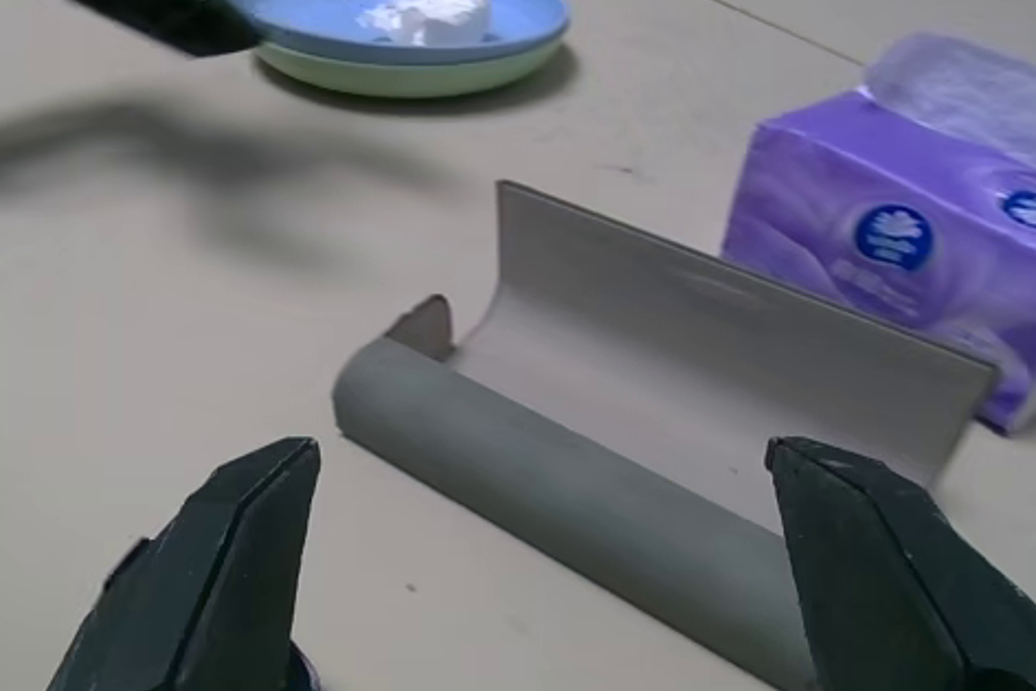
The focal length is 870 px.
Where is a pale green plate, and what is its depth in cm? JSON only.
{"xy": [361, 80], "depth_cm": 42.8}
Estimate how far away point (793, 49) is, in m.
0.56
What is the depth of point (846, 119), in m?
0.30
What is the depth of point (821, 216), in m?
0.30
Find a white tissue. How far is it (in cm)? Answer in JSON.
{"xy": [437, 9], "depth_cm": 44.4}
